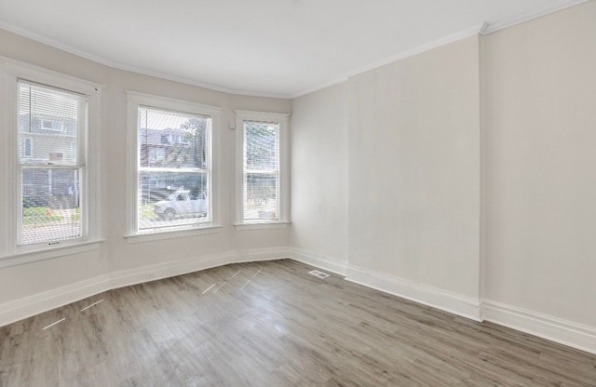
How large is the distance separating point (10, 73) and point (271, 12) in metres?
2.57

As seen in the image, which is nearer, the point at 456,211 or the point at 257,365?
the point at 257,365

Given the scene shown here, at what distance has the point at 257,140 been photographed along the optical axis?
484cm

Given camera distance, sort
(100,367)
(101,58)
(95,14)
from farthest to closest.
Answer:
(101,58) > (95,14) > (100,367)

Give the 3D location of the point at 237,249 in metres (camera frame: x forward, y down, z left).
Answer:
(4.75, 0.94, 1.00)

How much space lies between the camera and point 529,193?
8.44ft

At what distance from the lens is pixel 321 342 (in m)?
2.39

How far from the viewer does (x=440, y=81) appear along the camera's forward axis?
9.91 feet

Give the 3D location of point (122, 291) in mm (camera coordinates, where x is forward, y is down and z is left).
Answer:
(3477, 1200, 2144)

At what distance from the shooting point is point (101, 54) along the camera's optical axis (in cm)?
331

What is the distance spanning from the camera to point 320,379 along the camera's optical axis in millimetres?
1952

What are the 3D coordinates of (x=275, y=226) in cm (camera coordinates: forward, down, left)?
(495, 57, 40)

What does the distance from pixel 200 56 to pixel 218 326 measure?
2.98 meters

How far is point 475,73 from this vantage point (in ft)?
9.07

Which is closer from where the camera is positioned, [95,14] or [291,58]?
[95,14]

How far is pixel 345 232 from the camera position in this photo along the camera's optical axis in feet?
13.5

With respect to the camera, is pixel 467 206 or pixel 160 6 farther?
pixel 467 206

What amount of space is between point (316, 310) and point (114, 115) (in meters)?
3.38

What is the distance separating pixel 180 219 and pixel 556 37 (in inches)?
183

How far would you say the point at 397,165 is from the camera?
3.41 m

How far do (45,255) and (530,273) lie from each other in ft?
15.6

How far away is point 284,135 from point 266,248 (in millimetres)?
1987

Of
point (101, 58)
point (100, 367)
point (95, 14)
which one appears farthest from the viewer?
point (101, 58)
